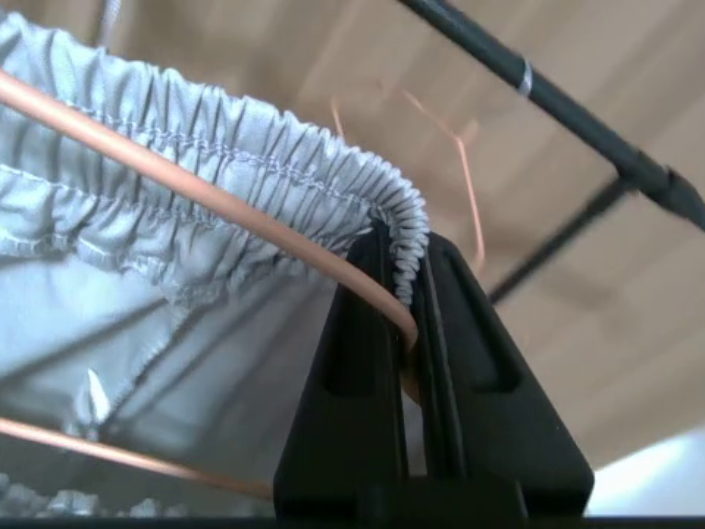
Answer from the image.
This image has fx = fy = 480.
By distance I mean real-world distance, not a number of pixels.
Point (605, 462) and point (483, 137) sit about 86.4cm from each other.
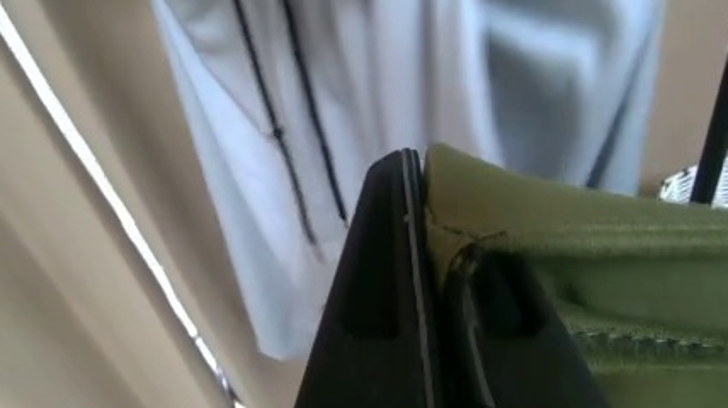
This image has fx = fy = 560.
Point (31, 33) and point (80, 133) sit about 10.2cm from each other.
